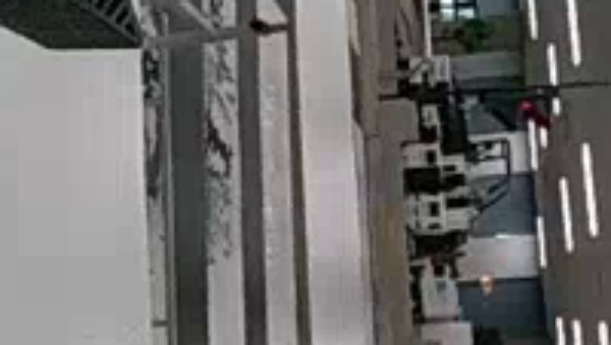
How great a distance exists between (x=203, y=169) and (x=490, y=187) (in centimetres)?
948.8

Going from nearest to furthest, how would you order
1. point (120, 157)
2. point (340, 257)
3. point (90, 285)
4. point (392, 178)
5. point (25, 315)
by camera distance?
point (25, 315), point (90, 285), point (120, 157), point (340, 257), point (392, 178)

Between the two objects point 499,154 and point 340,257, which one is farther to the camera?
point 499,154

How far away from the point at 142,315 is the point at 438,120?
951.8 centimetres

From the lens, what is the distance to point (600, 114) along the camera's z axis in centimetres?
774.8

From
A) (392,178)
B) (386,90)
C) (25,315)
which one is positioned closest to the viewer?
(25,315)

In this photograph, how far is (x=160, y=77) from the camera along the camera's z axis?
244.1 cm

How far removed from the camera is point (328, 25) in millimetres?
1673

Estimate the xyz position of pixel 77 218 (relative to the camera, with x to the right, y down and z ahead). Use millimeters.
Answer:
(-184, 39, 565)

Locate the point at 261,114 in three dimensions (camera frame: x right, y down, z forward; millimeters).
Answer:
(-223, -301, 3598)

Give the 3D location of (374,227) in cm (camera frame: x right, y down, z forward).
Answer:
(72.8, 57.9, 690.3)

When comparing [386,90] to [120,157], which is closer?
[120,157]

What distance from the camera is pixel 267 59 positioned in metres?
3.786

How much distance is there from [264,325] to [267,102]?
1227 mm

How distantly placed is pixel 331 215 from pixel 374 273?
17.451 ft

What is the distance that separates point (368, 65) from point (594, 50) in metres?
2.936

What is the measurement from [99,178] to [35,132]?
87mm

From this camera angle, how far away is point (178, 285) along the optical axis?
96.86 inches

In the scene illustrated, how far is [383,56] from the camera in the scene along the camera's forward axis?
25.551ft

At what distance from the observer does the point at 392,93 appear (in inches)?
290.67

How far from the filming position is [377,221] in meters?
7.032

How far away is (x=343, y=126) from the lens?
5.764 feet

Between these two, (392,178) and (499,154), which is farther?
(499,154)
